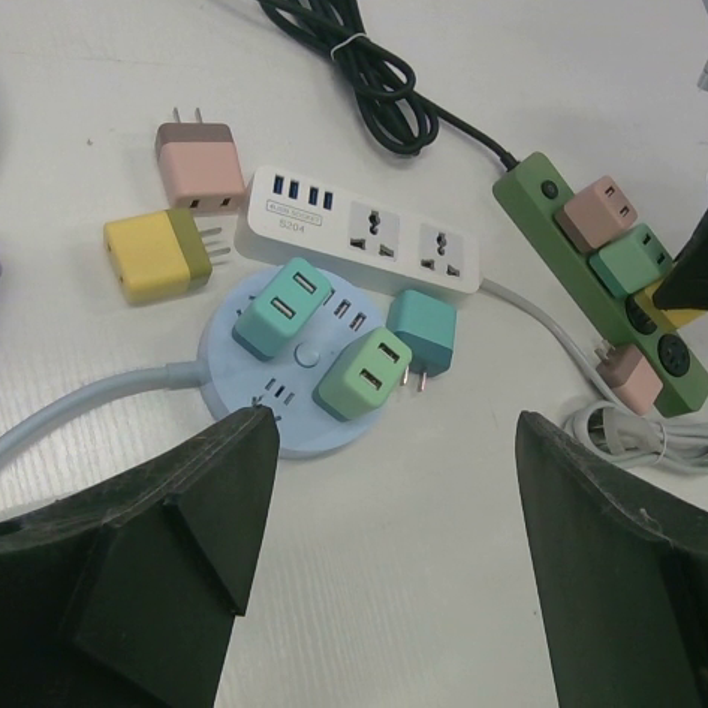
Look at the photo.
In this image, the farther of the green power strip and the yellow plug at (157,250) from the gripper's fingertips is the green power strip.
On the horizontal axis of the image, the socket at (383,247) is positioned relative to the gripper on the left.
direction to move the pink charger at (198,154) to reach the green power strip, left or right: right
